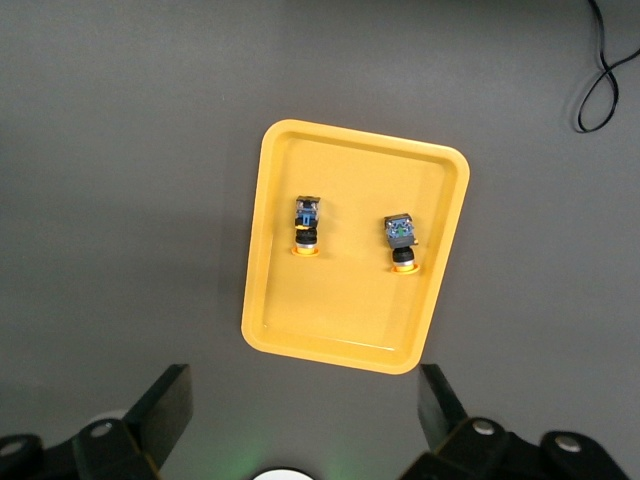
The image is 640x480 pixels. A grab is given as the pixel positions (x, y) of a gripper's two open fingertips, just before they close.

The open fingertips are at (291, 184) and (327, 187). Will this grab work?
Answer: No

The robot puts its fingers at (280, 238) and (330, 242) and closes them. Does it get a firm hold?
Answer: Yes

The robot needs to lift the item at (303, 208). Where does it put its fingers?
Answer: [[290, 223], [325, 225]]

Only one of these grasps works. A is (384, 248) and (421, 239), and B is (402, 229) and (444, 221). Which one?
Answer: A

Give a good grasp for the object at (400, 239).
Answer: [[381, 245], [423, 237]]

